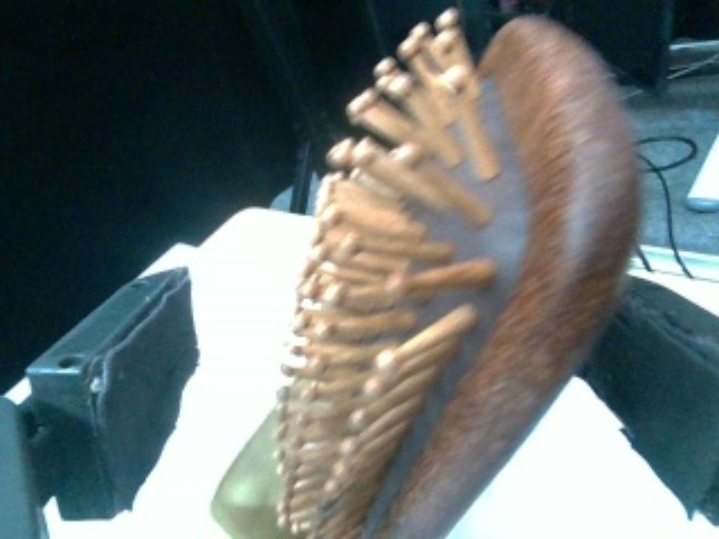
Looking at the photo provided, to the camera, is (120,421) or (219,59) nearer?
(120,421)

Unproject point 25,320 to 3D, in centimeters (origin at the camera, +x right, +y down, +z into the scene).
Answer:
(-72.4, 11.0, 102.0)

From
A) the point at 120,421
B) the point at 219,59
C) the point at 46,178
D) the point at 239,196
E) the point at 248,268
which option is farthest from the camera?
the point at 239,196

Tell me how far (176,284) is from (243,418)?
263 mm

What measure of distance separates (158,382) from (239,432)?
26.1cm

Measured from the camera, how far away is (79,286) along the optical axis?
1091 mm

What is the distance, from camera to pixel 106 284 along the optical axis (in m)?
1.14

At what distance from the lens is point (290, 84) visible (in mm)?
1281

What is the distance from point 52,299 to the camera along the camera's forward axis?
3.454 feet

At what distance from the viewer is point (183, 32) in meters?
1.14

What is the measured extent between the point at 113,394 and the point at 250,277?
38.6cm

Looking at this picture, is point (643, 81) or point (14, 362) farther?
point (643, 81)

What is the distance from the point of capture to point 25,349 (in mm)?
1030

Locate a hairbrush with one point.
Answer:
(468, 293)

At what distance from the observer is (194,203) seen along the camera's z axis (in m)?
1.26

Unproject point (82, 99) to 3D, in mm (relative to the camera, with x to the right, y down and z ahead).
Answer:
(-593, -363, 1010)

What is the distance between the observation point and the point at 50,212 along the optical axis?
1.01m

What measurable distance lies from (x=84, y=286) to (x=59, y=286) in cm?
5.3
